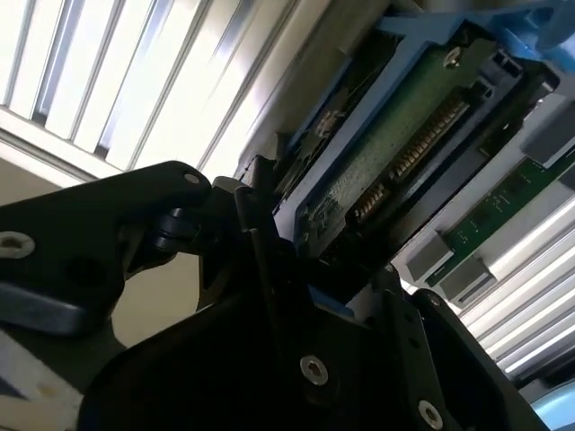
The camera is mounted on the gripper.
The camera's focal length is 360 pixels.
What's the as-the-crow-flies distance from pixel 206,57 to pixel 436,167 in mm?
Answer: 157 millimetres.
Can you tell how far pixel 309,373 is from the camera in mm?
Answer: 65 millimetres.
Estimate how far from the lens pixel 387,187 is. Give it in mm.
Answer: 108 millimetres.
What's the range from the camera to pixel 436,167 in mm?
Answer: 102 millimetres.
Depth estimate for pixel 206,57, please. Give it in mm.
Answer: 205 millimetres.
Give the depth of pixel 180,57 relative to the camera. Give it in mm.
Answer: 205 millimetres.
